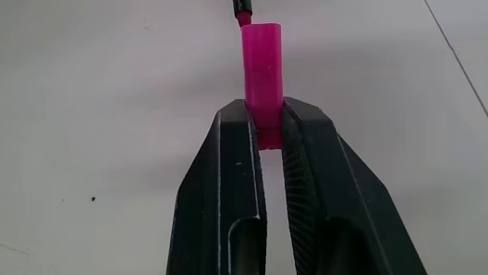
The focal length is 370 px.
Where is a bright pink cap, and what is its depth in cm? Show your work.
Position in the image: (261, 66)
Endpoints: (260, 23), (268, 148)
Apparent span = √((268 - 260)² + (148 - 23)²) = 125 px
True span ≈ 3.2 cm
Distance from the camera = focal length × true span / apparent span = 370 × 3.2 / 125 = 9.5 cm
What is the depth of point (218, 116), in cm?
8.5
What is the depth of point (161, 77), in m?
0.19
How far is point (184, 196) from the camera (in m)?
0.07
